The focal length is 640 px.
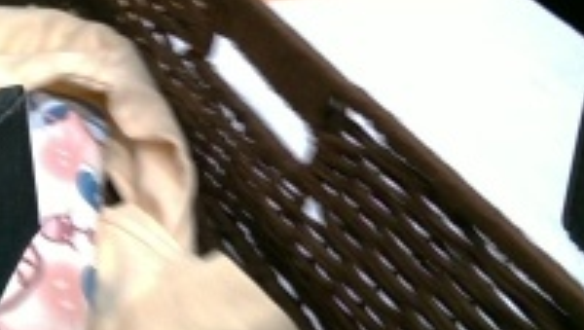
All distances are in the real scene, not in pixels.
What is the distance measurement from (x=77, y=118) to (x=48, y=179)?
0.046 meters

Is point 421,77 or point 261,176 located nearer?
point 261,176

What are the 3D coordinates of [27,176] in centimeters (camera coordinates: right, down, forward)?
(-4.0, 0.2, 9.2)

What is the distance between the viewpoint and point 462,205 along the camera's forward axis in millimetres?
225

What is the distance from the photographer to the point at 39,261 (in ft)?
0.725

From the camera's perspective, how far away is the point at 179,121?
0.330 meters

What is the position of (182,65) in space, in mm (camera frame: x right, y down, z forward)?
(-57, -51, 322)

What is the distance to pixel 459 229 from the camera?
0.746ft

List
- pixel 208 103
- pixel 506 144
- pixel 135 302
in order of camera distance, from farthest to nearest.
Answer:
pixel 506 144
pixel 208 103
pixel 135 302

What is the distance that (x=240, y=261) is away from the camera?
1.027 feet

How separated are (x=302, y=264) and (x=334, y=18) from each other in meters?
0.290

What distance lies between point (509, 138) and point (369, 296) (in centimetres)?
26.1

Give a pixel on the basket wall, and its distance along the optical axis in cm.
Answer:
(407, 208), 24.1 cm

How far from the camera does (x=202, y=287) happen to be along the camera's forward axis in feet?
0.768

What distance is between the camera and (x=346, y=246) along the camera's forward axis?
26.5 cm

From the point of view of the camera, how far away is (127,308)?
226mm

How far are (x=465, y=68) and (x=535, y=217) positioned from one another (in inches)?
6.12

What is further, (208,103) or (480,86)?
(480,86)
